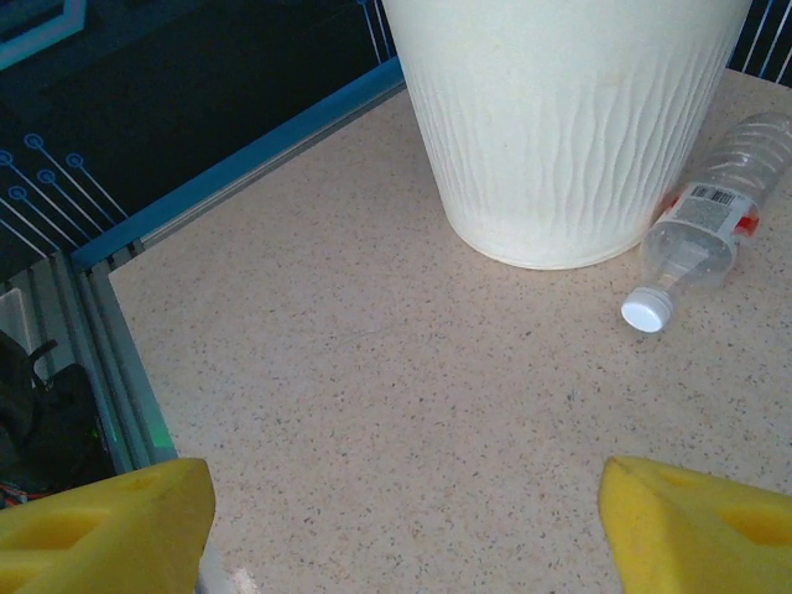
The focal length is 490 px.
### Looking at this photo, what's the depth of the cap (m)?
The camera is 0.347 meters from the cap.

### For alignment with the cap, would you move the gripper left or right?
For the cap, it's right.

